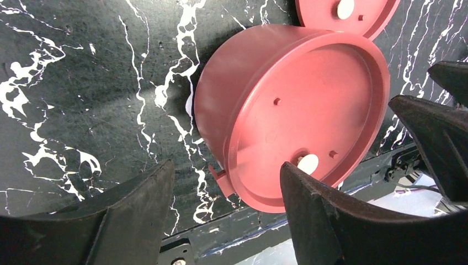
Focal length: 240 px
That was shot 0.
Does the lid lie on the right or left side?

Right.

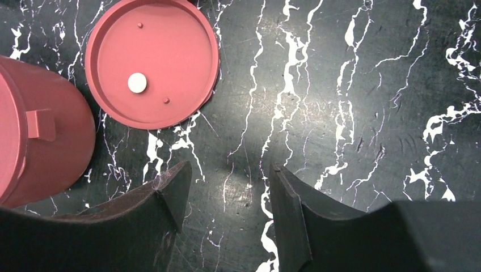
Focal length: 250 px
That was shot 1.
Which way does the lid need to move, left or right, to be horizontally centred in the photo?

Right.

